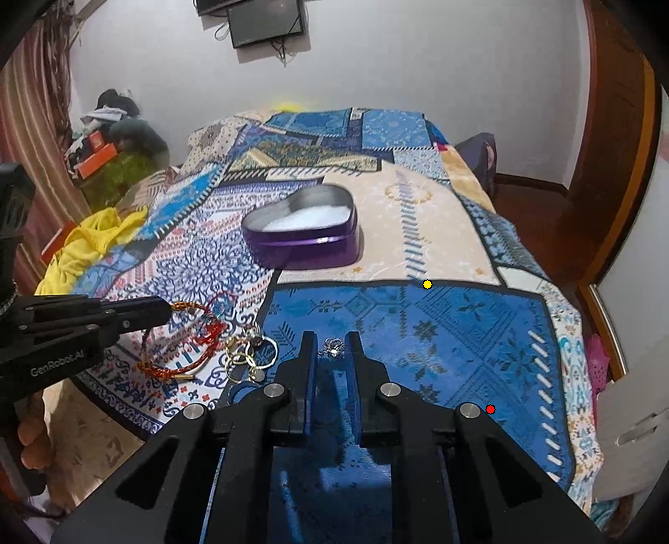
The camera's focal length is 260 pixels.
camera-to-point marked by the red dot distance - 9.4cm
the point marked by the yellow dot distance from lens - 15.8cm
